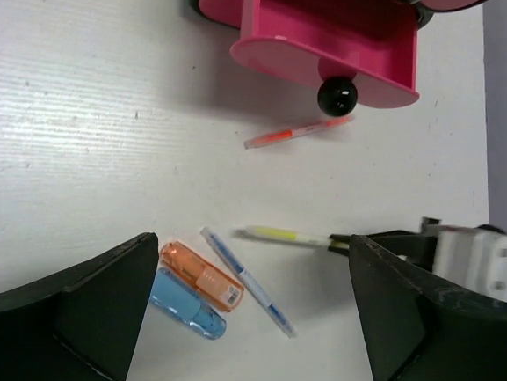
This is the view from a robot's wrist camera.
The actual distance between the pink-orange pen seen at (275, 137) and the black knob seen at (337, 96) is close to 10 centimetres.
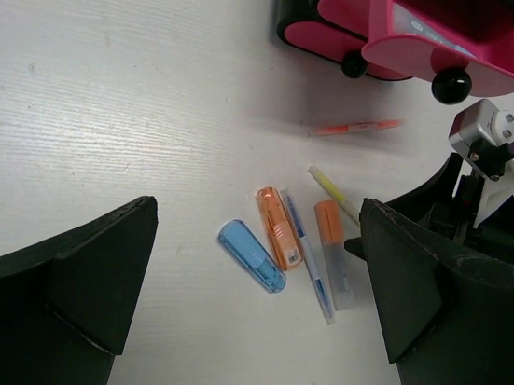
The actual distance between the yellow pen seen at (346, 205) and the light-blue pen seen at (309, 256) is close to 8 centimetres.
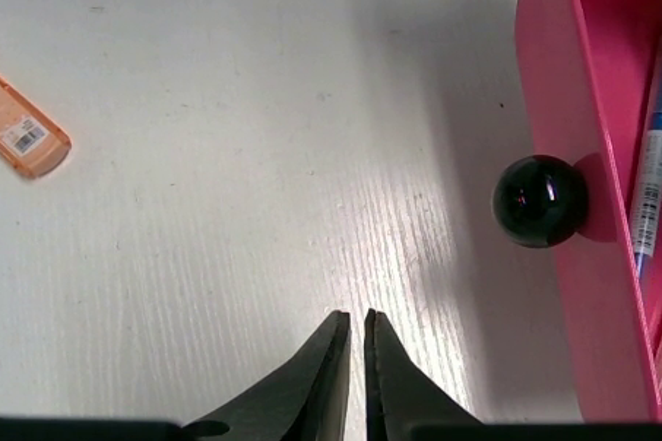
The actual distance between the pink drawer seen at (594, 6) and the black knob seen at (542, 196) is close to 9 centimetres.
